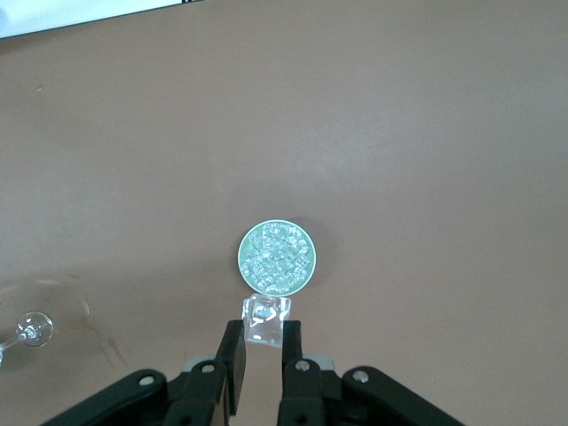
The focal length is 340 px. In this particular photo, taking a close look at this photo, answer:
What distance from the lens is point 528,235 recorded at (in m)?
0.63

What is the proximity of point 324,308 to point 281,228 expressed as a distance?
7.04 inches

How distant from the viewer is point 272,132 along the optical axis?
0.63 meters

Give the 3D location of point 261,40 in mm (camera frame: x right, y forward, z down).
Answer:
(-45, 621, -316)

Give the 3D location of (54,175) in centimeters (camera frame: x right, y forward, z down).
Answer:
(-43.6, 64.1, -7.4)

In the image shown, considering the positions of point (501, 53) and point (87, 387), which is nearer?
point (501, 53)

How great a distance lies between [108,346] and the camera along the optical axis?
0.66m

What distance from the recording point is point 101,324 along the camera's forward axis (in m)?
0.66

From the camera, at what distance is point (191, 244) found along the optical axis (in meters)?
0.65

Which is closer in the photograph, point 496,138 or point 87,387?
point 496,138

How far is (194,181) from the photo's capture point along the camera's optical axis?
638 mm

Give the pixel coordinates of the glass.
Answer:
(27, 331)

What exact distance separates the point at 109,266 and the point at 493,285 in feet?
2.38

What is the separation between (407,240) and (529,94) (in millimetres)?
344

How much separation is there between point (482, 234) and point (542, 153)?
18.4cm

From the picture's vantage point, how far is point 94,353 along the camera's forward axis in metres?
0.66

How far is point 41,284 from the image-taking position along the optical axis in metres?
0.65
